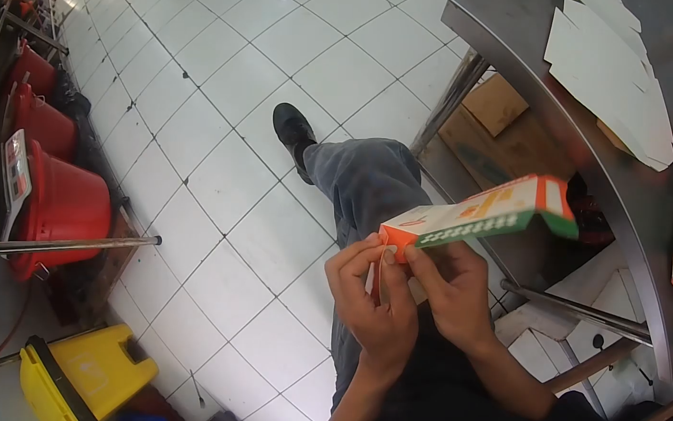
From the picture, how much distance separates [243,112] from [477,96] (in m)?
0.852

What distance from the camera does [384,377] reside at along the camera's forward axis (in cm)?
26.7

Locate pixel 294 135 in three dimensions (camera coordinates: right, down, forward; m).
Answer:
(-0.122, -0.215, 0.821)

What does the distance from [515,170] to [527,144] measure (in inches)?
3.16

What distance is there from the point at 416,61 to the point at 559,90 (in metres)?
0.998

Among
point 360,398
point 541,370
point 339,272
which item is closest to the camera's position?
point 339,272

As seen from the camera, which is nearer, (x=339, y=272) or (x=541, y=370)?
(x=339, y=272)

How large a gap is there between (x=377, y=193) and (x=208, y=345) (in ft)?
3.505

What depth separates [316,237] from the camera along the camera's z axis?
100.1 centimetres

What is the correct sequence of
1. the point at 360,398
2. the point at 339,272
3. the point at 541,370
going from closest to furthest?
the point at 339,272 → the point at 360,398 → the point at 541,370

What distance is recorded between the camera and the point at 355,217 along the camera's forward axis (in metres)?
0.401

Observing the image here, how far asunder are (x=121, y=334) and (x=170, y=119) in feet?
3.411

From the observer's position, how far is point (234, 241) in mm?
1047

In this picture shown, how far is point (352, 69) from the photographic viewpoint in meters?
1.079

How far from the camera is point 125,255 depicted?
92.2 centimetres

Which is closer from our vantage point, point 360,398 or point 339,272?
point 339,272

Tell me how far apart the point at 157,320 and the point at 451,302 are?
1.310 meters

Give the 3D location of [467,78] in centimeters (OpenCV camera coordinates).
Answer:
(19.3, -20.2, 37.8)

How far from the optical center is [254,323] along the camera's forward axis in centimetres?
102.5

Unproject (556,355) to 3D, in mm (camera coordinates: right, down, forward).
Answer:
(728, 475, 679)

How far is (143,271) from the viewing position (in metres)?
1.088

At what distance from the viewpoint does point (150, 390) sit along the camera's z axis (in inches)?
41.31
